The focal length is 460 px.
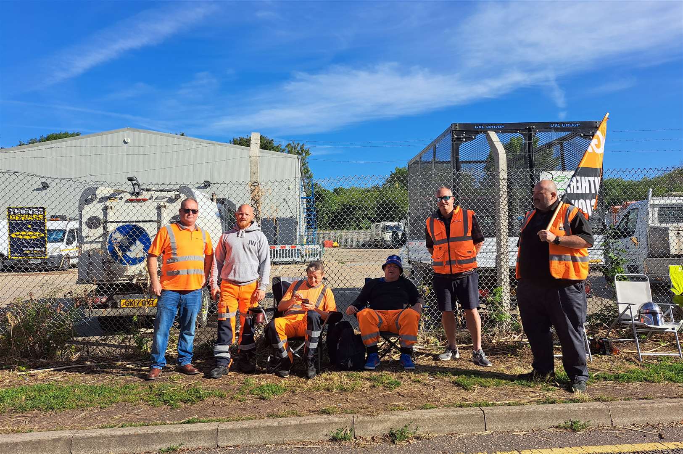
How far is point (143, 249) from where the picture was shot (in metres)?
6.12

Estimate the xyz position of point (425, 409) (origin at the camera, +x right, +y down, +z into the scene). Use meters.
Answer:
(0.66, 1.43, 3.59)

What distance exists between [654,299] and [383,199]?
5.07 m

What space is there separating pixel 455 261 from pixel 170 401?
9.77 ft

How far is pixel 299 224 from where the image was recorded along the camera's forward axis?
616 centimetres

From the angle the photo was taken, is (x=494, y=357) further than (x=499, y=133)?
No

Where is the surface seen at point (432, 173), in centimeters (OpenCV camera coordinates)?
(149, -87, 746)

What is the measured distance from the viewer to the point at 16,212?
15.3 metres

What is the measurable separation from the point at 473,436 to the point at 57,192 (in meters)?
24.5

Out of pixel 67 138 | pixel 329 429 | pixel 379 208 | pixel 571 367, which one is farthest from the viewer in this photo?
pixel 67 138

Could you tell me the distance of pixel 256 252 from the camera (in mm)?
4758

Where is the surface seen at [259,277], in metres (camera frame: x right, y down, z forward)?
(-0.86, 0.53, 4.82)

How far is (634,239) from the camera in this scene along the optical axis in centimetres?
713

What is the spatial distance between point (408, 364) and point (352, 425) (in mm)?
1387

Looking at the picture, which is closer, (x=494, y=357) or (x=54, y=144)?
(x=494, y=357)

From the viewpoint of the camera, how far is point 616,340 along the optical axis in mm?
5168

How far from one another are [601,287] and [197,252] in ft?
25.8

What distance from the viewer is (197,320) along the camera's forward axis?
6180mm

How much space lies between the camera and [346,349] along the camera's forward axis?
4629 millimetres

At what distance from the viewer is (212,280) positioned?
4.75 m

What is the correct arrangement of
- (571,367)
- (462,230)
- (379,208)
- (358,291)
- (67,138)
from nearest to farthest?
(571,367) < (462,230) < (379,208) < (358,291) < (67,138)

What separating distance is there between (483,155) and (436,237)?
7.66ft

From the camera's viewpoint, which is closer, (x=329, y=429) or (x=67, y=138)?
(x=329, y=429)
